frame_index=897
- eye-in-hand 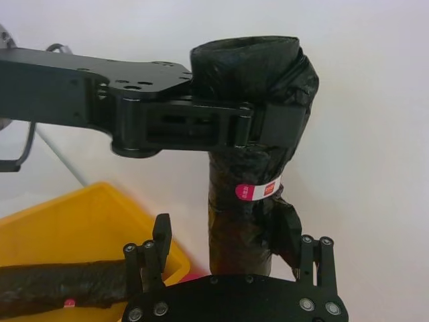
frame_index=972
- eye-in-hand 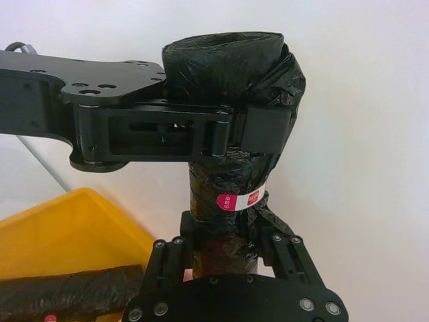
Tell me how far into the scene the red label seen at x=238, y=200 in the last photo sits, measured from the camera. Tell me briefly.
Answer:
Somewhere near 14.2cm.
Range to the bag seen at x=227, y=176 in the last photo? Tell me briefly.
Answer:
Approximately 13.3cm.
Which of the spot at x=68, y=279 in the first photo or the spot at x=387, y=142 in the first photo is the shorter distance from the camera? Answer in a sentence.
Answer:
The spot at x=387, y=142 in the first photo is closest.
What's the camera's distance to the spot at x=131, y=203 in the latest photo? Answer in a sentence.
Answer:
The spot at x=131, y=203 in the latest photo sits about 34.7cm away.
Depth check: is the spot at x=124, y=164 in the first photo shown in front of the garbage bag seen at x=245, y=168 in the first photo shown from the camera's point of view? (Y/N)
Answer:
N
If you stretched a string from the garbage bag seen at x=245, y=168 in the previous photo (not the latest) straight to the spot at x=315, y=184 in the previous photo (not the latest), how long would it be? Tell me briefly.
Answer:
Roughly 12.0cm in a straight line.
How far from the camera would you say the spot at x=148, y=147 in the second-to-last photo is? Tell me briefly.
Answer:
Roughly 10.1cm from the viewpoint.
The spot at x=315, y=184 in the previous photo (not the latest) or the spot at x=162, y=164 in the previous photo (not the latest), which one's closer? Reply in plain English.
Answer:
Going with the spot at x=315, y=184 in the previous photo (not the latest).
